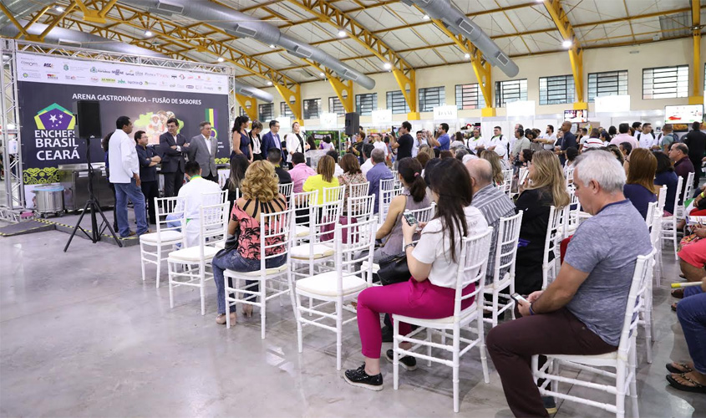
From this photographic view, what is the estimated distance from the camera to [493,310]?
3.02 meters

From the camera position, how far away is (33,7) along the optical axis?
14.3 m

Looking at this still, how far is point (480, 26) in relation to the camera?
15453 millimetres

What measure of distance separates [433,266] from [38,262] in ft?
16.7

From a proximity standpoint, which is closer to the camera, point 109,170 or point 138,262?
point 138,262

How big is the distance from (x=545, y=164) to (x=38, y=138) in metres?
8.36

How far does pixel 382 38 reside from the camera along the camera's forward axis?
17.8 meters

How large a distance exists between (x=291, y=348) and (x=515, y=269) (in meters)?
1.51

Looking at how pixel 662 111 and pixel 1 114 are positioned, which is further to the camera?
pixel 662 111

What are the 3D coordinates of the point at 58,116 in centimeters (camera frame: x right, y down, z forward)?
(-502, -158, 883)

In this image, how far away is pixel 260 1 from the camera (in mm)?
15859

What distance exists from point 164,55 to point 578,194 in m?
22.2

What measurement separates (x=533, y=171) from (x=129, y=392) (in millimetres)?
2717

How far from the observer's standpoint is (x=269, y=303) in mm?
4195

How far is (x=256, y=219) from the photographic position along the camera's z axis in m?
3.51

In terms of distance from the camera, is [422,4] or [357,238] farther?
[422,4]

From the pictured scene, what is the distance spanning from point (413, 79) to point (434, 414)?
60.2 feet

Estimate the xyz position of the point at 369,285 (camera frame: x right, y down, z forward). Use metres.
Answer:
(0.10, 0.46, 3.11)

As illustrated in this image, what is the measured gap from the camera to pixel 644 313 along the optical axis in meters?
3.12

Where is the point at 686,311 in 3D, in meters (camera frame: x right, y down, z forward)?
(1.59, 0.49, 2.47)

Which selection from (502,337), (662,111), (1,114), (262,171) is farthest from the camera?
(662,111)

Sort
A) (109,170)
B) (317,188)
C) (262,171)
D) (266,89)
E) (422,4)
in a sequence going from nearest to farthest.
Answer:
(262,171) → (317,188) → (109,170) → (422,4) → (266,89)

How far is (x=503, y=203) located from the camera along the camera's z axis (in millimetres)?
3059
